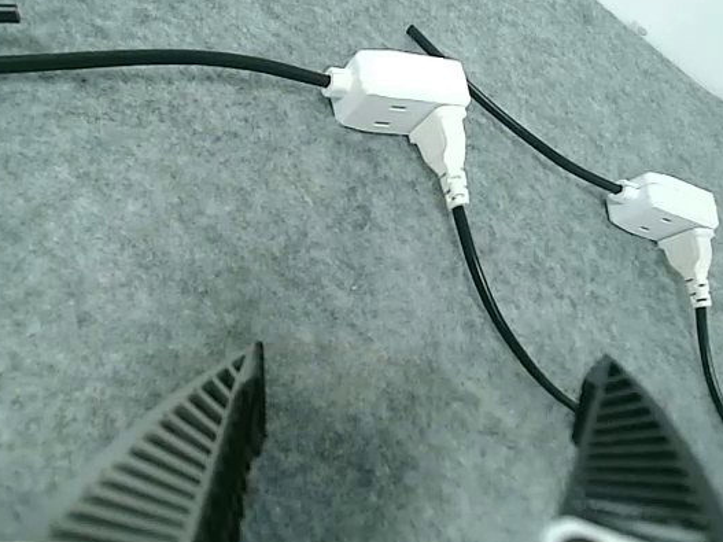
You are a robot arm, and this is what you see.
The z-distance from the camera to pixel (x=284, y=402) is 174 mm.
Of pixel (x=33, y=347) and pixel (x=169, y=83), the one sitting further away is pixel (x=169, y=83).
Looking through the camera, pixel (x=259, y=109) is about 198 mm away.
Straight-line distance, pixel (x=284, y=402) to pixel (x=169, y=83): 101 mm.
Pixel (x=686, y=41) has a depth from the camera of 371 mm.
Between pixel (x=298, y=371) and pixel (x=328, y=109), the nearer to the camera turns out to be pixel (x=298, y=371).
Measured point to point, pixel (x=33, y=347) and pixel (x=259, y=109) are 100 mm apart.
